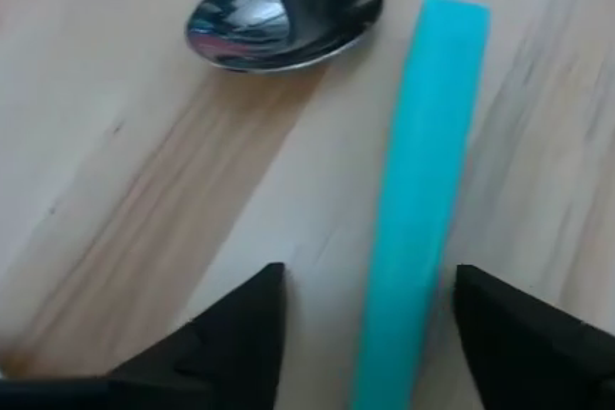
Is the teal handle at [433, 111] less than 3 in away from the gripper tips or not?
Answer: yep
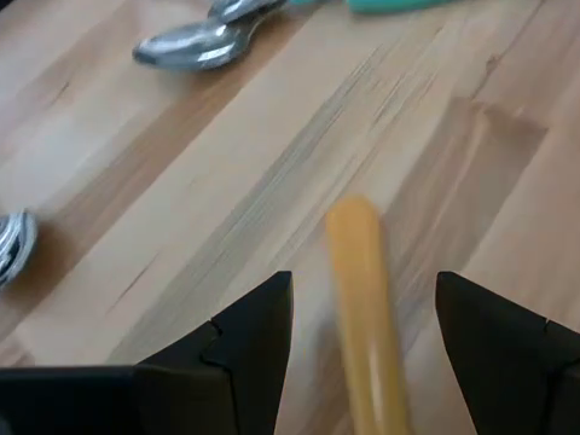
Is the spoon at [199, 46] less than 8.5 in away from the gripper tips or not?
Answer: yep
